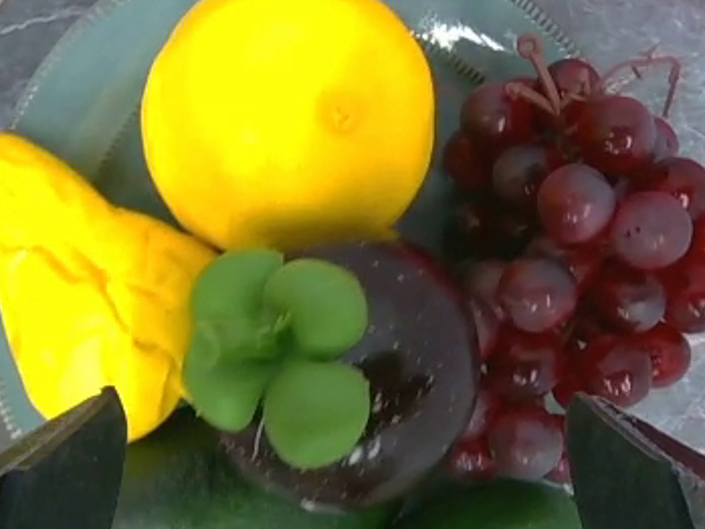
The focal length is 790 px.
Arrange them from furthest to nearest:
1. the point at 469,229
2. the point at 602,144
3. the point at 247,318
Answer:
the point at 469,229
the point at 602,144
the point at 247,318

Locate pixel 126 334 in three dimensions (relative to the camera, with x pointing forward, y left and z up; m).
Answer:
(0.186, 0.054, -0.017)

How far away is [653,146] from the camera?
0.214 meters

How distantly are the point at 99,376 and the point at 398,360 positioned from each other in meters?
0.076

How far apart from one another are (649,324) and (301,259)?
0.342 feet

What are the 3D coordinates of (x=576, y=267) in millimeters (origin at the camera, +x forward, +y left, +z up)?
(214, -61, -1)

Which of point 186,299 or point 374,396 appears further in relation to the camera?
point 186,299

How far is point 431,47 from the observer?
258 millimetres

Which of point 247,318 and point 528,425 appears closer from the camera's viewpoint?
point 247,318

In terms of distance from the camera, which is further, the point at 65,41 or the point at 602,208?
the point at 65,41

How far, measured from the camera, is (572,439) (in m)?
0.143

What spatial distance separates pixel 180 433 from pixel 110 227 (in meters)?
0.056

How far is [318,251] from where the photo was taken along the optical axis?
16.7cm

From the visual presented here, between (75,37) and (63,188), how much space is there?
0.162 ft

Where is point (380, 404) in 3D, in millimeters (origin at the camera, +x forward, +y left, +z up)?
(159, -6, -29)

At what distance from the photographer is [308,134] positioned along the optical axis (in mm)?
185

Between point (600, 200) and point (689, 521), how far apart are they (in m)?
0.120

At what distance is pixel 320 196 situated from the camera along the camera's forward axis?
7.49 inches

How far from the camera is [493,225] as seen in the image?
0.804 ft

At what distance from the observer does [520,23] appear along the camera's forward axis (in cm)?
25.7

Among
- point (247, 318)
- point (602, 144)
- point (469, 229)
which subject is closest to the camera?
point (247, 318)

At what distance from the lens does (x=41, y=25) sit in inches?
9.53

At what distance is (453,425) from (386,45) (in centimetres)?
9.1
